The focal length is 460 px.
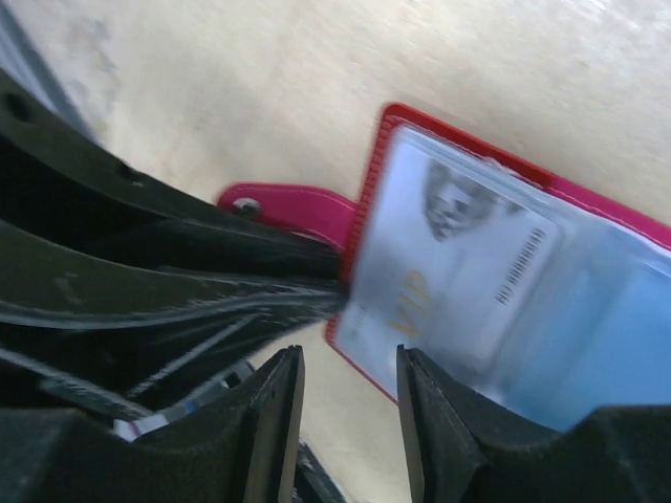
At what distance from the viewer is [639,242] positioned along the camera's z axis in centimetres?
9.9

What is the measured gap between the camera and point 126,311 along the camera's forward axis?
0.378 feet

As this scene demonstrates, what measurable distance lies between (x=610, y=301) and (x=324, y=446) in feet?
0.533

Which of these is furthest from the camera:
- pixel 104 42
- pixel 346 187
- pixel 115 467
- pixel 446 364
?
pixel 104 42

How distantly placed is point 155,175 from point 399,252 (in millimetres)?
195

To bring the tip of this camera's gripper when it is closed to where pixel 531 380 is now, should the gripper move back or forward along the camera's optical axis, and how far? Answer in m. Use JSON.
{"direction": "back", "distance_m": 0.023}

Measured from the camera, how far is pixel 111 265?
0.119 metres

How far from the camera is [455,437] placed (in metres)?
0.069

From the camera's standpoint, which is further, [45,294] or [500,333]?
[500,333]

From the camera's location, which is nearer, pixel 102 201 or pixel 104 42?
pixel 102 201

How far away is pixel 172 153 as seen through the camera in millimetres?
263

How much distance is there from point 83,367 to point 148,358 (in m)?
0.022

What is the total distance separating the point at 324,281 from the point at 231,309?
0.139ft

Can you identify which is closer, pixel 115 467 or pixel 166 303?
pixel 115 467

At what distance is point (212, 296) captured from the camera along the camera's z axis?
0.135 metres

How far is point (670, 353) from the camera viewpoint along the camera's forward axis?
0.097m

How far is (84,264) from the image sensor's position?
0.369ft

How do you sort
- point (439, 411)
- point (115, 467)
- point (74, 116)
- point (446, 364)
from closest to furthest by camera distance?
point (115, 467), point (439, 411), point (446, 364), point (74, 116)

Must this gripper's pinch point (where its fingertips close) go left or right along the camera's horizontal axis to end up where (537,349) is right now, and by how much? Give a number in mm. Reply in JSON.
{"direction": "right", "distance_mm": 50}

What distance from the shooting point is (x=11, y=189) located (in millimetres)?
120

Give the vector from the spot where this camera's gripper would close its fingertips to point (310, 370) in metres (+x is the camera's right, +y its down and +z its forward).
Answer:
(-0.016, 0.028, 0.067)

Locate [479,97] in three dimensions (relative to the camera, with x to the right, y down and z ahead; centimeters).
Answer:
(4.0, -4.3, 12.6)

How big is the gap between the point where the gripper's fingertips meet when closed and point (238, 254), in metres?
0.048

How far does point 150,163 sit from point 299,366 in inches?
7.98

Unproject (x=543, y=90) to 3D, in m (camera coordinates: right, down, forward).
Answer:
(0.053, -0.041, 0.113)

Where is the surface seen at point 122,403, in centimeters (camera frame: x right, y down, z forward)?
(-6.7, 4.8, 14.4)

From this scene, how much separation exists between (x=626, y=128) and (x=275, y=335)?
0.127 metres
